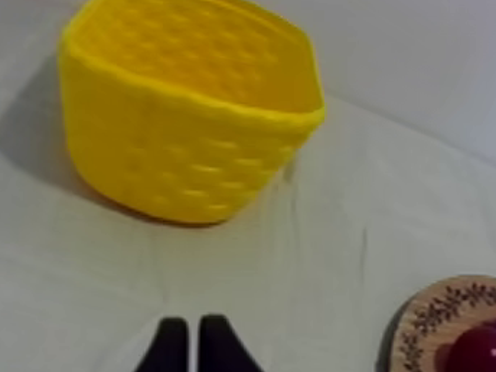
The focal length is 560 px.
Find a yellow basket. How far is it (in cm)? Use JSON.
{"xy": [192, 121], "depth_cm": 34.3}
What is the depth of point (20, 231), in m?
0.380
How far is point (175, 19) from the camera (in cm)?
51.1
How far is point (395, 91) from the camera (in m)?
0.661
